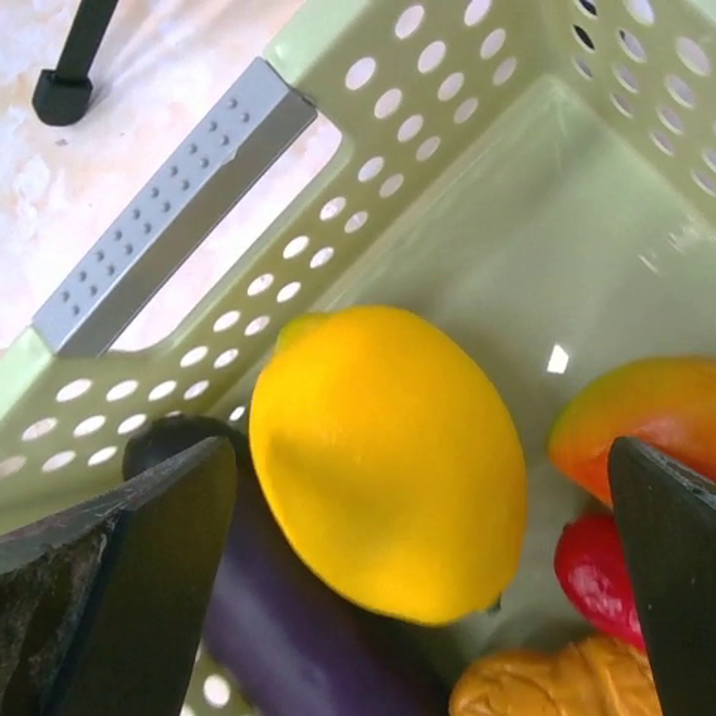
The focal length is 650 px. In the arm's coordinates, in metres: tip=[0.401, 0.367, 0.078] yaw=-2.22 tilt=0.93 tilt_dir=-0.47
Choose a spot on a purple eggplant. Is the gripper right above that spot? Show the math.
Purple eggplant: pixel (313, 660)
Going straight down, the gripper lands at: (421, 451)
Offset right in the image ≈ -0.034 m
Offset up in the image ≈ -0.058 m
Image right, in the arm's axes = (cos(yaw), sin(yaw)) = (cos(-2.22), sin(-2.22)) = (-0.605, -0.797)
Image up, in the arm's axes = (-sin(yaw), cos(yaw)) = (0.797, -0.605)
Move = offset right × image right + offset up × image up = -0.034 × (-0.605, -0.797) + (-0.058) × (0.797, -0.605) = (-0.026, 0.062) m
Target = tip + move = (0.401, 0.367) + (-0.026, 0.062) = (0.375, 0.429) m
Length of the move = √((-0.026)² + 0.062²) = 0.067 m
Lined up (within 0.02 m)? 0.067 ≥ 0.02, so no
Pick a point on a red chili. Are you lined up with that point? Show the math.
Red chili: pixel (589, 566)
Going straight down, the gripper lands at: (421, 451)
Offset right in the image ≈ 0.038 m
Offset up in the image ≈ -0.033 m
Image right, in the arm's axes = (cos(yaw), sin(yaw)) = (cos(-2.22), sin(-2.22)) = (-0.605, -0.797)
Image up, in the arm's axes = (-sin(yaw), cos(yaw)) = (0.797, -0.605)
Move = offset right × image right + offset up × image up = 0.038 × (-0.605, -0.797) + (-0.033) × (0.797, -0.605) = (-0.049, -0.010) m
Target = tip + move = (0.401, 0.367) + (-0.049, -0.010) = (0.352, 0.357) m
Length of the move = √((-0.049)² + (-0.010)²) = 0.050 m
Lined up (within 0.02 m)? 0.050 ≥ 0.02, so no
